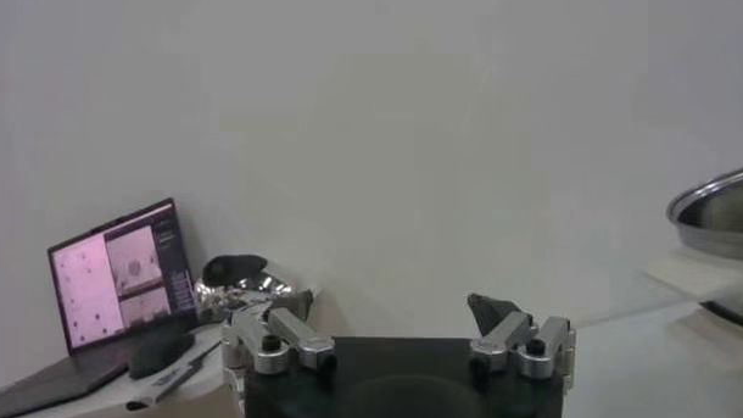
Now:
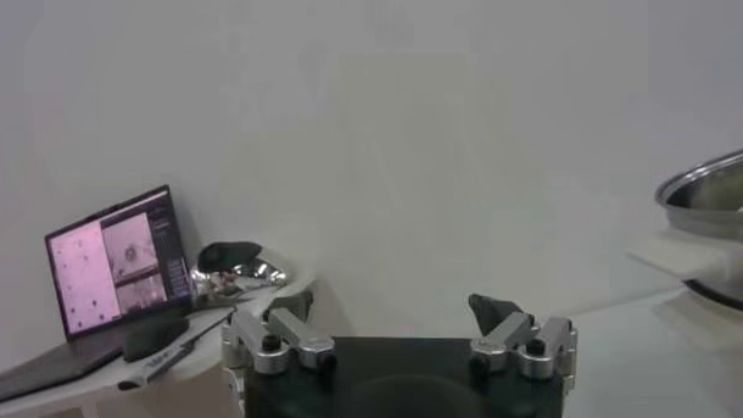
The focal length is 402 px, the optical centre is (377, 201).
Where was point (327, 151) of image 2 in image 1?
[332, 165]
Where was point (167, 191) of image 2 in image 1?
[172, 204]
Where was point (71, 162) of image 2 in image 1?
[75, 175]
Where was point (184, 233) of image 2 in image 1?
[189, 246]
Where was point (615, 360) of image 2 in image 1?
[625, 375]
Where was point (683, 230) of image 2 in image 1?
[697, 250]
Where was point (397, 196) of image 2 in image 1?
[403, 210]
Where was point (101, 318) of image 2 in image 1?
[104, 332]
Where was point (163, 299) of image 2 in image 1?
[167, 312]
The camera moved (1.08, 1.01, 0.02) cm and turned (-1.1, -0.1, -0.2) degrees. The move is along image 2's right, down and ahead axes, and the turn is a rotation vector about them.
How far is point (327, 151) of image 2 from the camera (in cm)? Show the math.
Same point in image 1: (332, 165)
Lens distortion: small
Corrected for the turn = (332, 165) rotated by (1.1, 0.1, 0.2) degrees = (333, 157)
Disparity in x = 333 − 327 = 6 px, too small to triangulate
Estimated depth ≈ 75.1 cm
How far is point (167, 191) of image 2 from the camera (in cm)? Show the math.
Same point in image 1: (172, 204)
Lens distortion: small
Corrected for the turn = (172, 204) rotated by (1.1, 0.1, 0.2) degrees = (173, 196)
Disparity in x = 173 − 167 = 6 px, too small to triangulate
Estimated depth ≈ 83.2 cm
